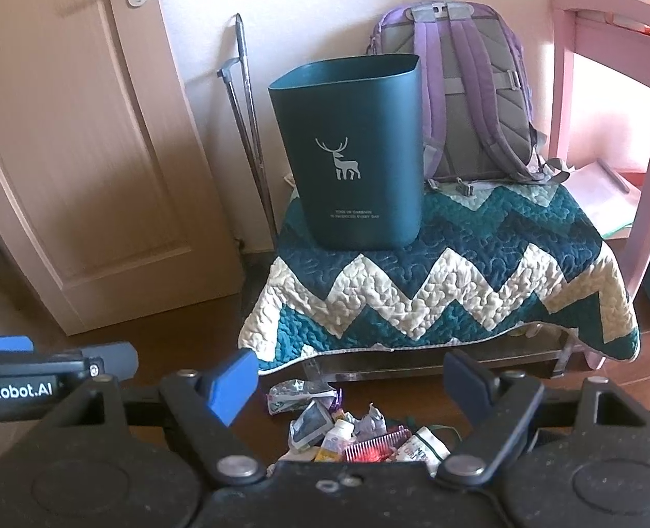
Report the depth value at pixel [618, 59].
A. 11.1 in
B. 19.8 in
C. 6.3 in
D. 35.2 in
B

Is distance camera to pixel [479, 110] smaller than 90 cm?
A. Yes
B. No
A

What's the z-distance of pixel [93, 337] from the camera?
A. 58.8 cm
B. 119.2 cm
B

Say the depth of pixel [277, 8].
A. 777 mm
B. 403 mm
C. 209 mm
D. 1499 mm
A

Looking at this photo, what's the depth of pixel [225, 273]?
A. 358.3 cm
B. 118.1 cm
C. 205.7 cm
B

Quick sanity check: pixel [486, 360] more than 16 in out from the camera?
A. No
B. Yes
B

